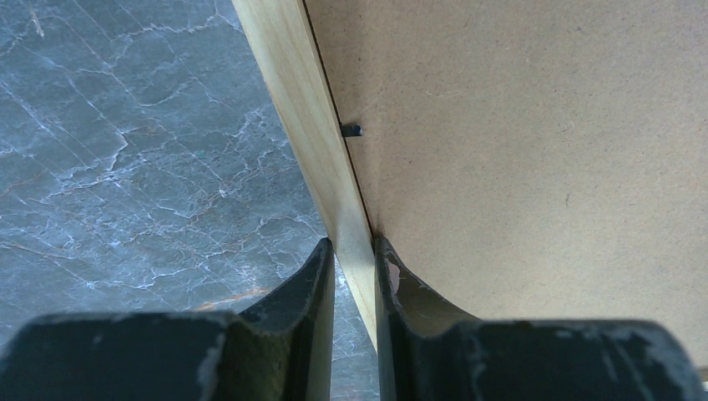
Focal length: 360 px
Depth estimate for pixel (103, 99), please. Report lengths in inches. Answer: 4.6 in.
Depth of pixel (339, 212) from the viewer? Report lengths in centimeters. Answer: 13.2 cm.
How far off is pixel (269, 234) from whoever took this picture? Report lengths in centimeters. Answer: 15.8 cm.
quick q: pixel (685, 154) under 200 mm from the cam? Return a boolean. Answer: True
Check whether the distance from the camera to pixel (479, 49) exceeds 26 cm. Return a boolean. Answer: False
